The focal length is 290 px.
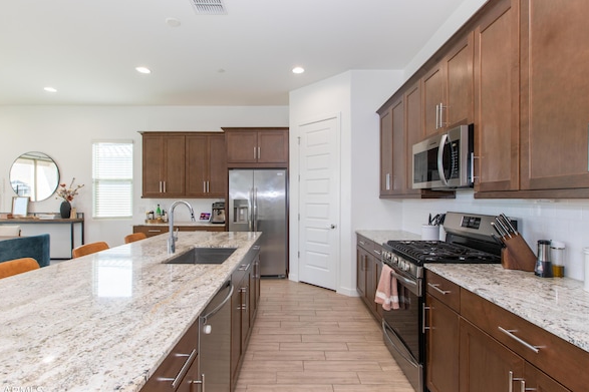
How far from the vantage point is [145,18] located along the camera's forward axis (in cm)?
277

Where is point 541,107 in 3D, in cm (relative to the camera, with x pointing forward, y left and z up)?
(134, -115, 41)

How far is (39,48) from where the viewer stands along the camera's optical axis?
335 centimetres

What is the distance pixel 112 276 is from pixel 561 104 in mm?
2272

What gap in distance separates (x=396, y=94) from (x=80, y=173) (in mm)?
5755

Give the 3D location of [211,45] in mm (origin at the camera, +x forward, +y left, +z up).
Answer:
(3278, 948, 1715)

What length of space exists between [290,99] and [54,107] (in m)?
4.61

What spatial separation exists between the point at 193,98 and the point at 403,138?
12.5 feet

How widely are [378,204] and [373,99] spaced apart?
1412 millimetres

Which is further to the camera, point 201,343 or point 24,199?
point 24,199

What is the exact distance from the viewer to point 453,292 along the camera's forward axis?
5.13ft

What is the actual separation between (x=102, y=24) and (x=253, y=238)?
2614mm

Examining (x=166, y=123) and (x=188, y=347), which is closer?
(x=188, y=347)

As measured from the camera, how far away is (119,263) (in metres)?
1.81

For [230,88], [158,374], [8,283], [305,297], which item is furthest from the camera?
[230,88]

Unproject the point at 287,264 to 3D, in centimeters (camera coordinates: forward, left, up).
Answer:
(468, 11, -111)

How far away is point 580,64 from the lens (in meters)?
1.16

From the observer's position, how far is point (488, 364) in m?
1.27

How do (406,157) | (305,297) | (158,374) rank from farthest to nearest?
(305,297) > (406,157) > (158,374)

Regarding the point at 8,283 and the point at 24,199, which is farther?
the point at 24,199

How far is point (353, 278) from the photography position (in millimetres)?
3829

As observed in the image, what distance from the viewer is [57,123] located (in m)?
5.49

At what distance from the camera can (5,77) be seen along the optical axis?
164 inches
